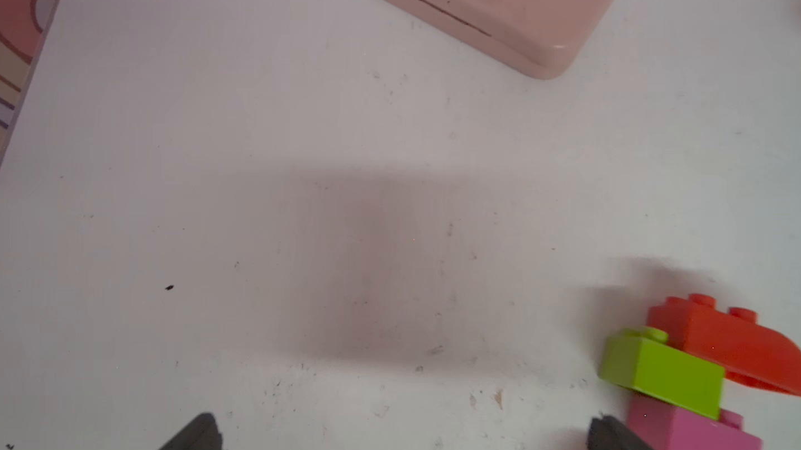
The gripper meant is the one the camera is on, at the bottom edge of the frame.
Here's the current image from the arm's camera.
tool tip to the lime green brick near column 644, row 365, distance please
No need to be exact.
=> 11 centimetres
